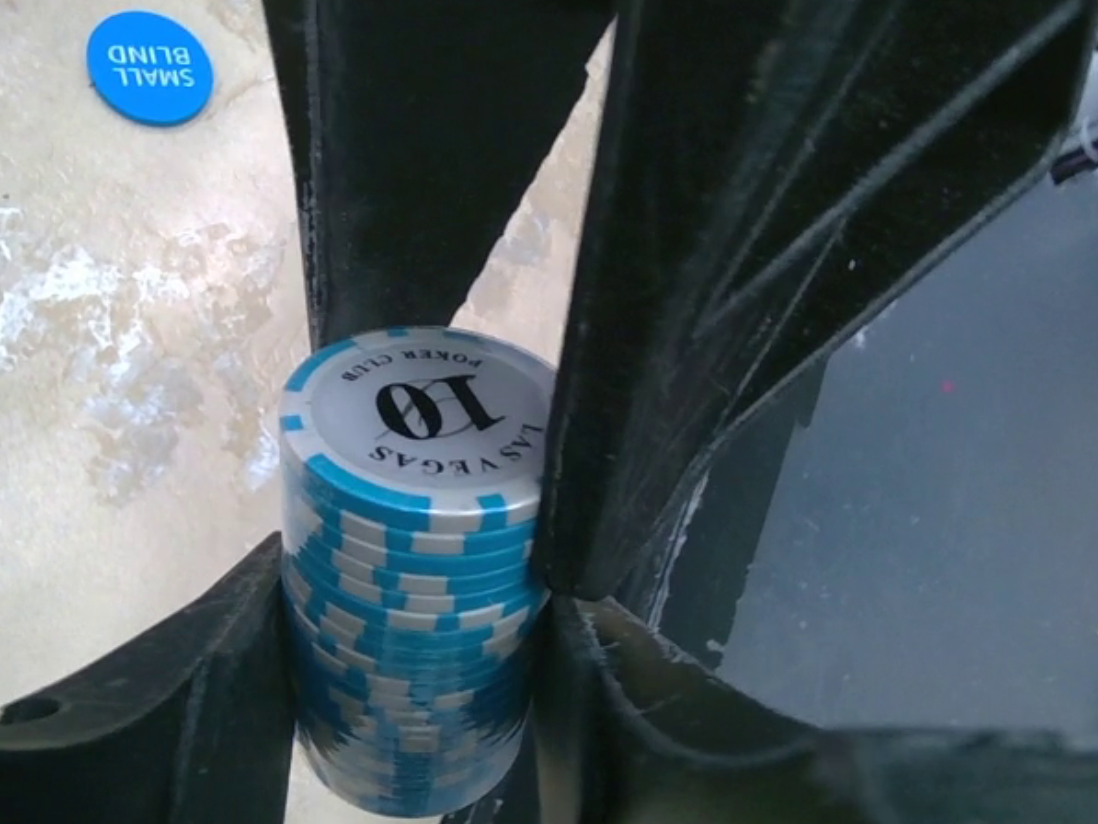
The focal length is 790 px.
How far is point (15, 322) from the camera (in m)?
0.295
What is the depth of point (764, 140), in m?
0.063
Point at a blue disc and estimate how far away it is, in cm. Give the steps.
Pixel: (148, 63)
Edge pixels: (89, 68), (212, 68)
Size in pixels = 212 − 89 = 123 px
Real size ≈ 4.9 cm
Distance = focal length × real size / size in pixels = 790 × 4.9 / 123 = 31.5 cm
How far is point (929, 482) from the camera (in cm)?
51.1
